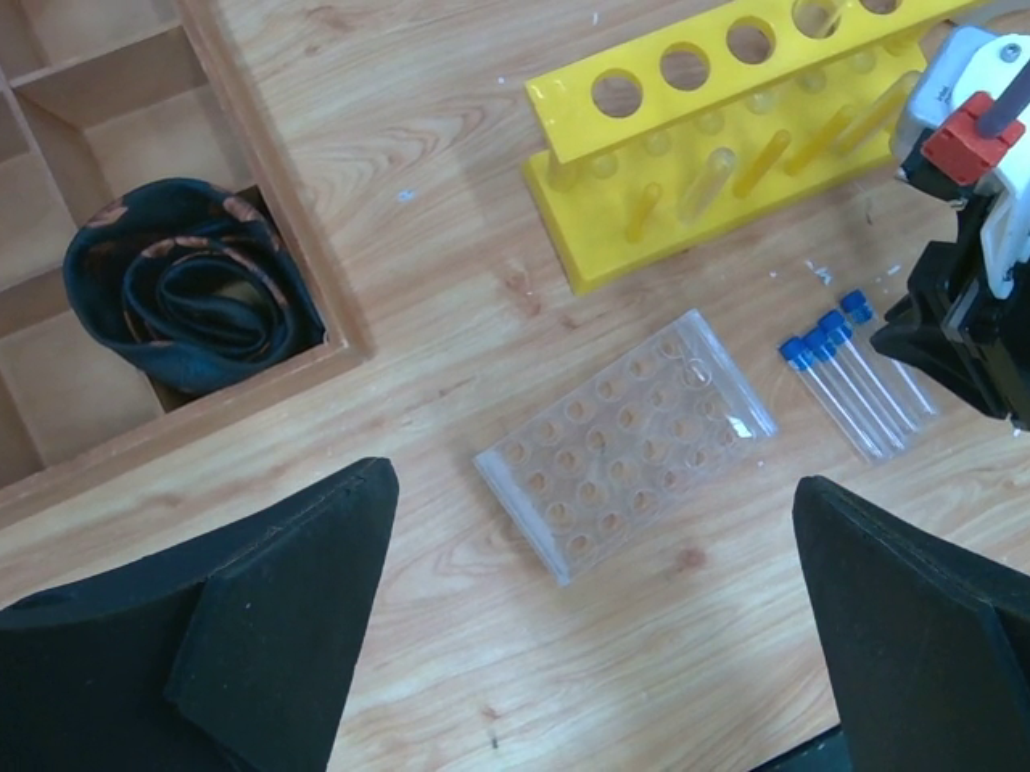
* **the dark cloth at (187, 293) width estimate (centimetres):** 8.7
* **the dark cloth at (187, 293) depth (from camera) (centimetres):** 31.1
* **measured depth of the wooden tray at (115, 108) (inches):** 13.8
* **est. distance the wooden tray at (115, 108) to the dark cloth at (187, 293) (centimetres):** 12.4
